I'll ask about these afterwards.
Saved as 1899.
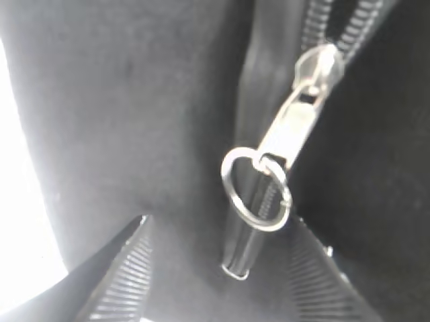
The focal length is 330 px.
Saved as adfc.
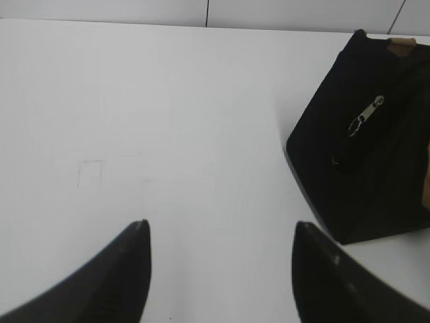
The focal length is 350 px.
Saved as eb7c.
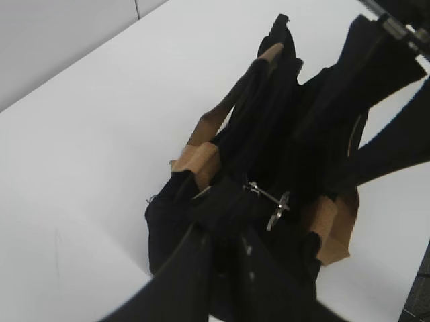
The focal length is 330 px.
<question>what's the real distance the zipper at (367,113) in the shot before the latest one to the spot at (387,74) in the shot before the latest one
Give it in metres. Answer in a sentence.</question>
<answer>The straight-line distance between the zipper at (367,113) in the shot before the latest one and the spot at (387,74) in the shot before the latest one is 0.038 metres.</answer>
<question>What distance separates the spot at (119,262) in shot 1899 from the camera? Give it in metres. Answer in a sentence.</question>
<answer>The spot at (119,262) in shot 1899 appears at a camera distance of 0.086 metres.</answer>
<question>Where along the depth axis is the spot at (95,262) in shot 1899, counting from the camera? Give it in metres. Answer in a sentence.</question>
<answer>The spot at (95,262) in shot 1899 sits 0.087 metres from the camera.</answer>
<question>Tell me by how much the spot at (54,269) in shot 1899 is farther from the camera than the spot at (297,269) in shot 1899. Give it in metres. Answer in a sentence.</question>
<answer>From the viewpoint, the spot at (54,269) in shot 1899 is farther than the spot at (297,269) in shot 1899 by approximately 0.065 metres.</answer>
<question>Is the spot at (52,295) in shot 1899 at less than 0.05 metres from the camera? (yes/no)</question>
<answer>No.</answer>
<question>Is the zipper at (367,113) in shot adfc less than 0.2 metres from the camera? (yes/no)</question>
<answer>No.</answer>
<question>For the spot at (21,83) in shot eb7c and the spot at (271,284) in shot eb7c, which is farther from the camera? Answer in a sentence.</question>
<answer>Out of the spot at (21,83) in shot eb7c and the spot at (271,284) in shot eb7c, the one further from the camera is the spot at (21,83) in shot eb7c.</answer>
